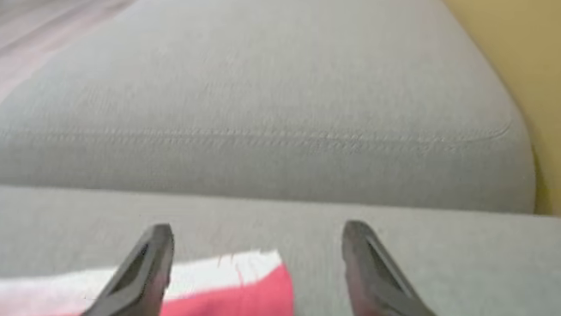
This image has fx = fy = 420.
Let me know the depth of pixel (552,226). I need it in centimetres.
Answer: Its depth is about 21.5 cm.
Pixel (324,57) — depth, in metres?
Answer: The camera is 0.435 m from pixel (324,57).
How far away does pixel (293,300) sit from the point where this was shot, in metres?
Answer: The camera is 0.153 m from pixel (293,300).
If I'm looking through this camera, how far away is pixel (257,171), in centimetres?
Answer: Maybe 36.6 cm.
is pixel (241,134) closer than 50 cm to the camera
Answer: Yep.
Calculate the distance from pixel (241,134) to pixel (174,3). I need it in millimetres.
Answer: Approximately 360 mm.
